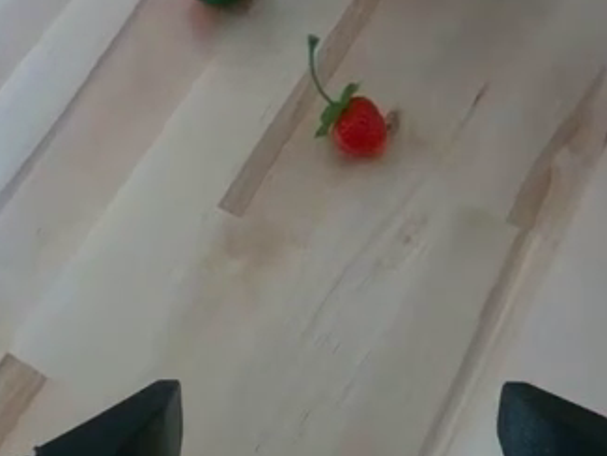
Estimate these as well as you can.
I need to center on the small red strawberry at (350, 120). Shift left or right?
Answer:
right
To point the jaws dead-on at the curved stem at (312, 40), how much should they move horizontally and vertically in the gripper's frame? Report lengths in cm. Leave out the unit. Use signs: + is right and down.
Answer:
0.1, -7.4
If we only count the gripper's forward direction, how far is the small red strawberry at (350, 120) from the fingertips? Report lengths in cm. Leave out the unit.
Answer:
16.1
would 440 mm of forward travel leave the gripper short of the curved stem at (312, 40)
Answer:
no
